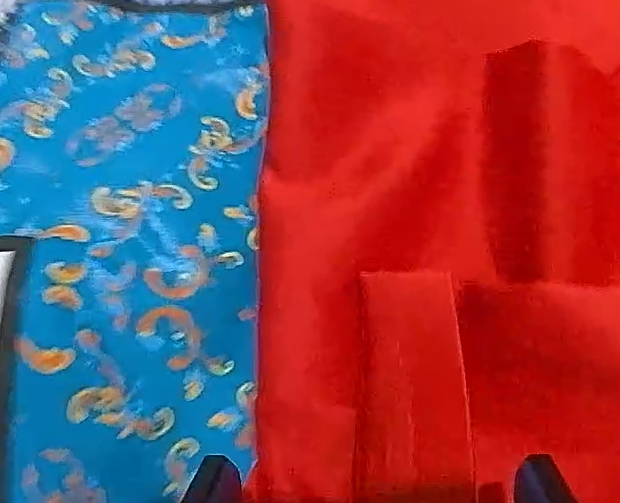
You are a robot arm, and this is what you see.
[request] What depth would a depth sensor at the camera report for the spot at pixel (141, 75)? A rough figure will do.
[reply] 20 centimetres
[request] checking depth order, the spot at pixel (513, 373) or the spot at pixel (400, 134) nearer the camera?
[reply] the spot at pixel (513, 373)
[request] Looking at this photo, what's the depth of the spot at pixel (516, 168)? A rough figure will do.
[reply] 17 centimetres
